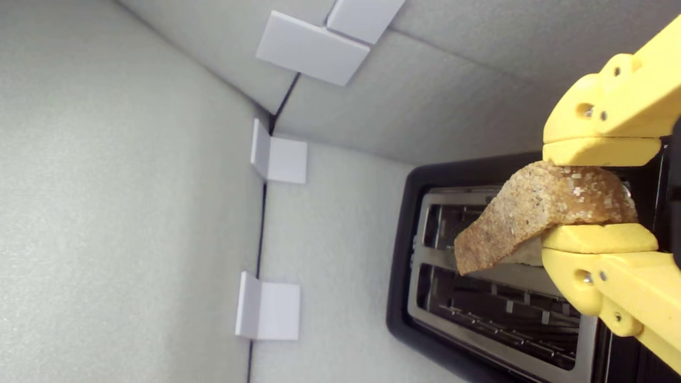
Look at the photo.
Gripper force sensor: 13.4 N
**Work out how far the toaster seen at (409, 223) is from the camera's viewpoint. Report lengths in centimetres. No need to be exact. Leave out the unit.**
52

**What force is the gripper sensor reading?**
13.4 N

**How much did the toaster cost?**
Can't tell from the photo

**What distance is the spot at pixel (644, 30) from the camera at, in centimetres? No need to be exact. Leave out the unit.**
43

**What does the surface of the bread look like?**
It is brown and rough, with pale specks on it.

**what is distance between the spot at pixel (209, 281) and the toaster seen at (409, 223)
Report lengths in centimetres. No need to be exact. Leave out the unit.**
26

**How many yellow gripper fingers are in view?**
Two

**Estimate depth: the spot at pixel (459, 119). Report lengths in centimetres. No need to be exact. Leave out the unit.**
59

